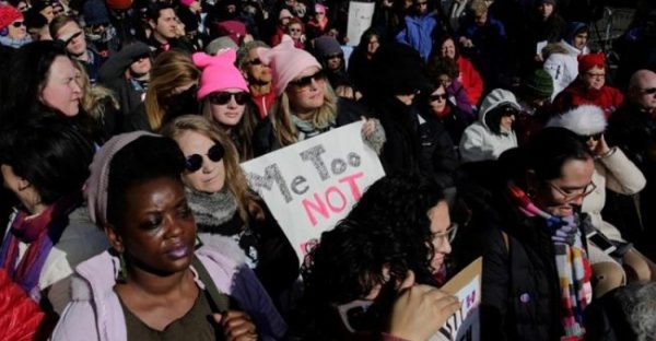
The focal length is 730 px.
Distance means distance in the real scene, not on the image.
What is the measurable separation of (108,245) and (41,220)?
28cm

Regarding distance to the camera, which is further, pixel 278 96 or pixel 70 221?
pixel 278 96

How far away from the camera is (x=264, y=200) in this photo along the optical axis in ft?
11.4

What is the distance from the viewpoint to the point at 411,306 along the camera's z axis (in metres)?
1.98

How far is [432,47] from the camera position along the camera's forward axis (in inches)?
364

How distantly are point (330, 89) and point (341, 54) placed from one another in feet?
12.9

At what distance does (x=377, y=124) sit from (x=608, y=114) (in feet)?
11.3

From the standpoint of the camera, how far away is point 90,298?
218 cm

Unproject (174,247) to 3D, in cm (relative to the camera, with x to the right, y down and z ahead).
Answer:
(-47, 24, 224)

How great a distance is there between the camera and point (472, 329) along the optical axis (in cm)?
289

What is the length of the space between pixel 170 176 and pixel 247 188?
3.77 feet

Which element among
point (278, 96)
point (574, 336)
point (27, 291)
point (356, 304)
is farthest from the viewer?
point (278, 96)

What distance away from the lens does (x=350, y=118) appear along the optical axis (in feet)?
13.9

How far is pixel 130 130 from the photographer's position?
4.57 m

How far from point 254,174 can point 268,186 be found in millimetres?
89

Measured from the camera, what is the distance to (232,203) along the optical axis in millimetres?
3221

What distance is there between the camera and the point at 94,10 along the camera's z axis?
870 centimetres

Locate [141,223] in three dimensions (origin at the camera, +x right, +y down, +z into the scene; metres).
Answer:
(-0.56, 0.16, 2.22)

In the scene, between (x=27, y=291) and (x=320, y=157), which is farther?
(x=320, y=157)

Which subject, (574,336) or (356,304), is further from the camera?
(574,336)

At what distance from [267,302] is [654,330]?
1.34 m

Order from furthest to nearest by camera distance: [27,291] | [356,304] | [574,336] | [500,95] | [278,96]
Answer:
[500,95]
[278,96]
[574,336]
[27,291]
[356,304]

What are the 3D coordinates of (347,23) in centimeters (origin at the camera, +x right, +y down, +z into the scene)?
(27, -211, 1048)
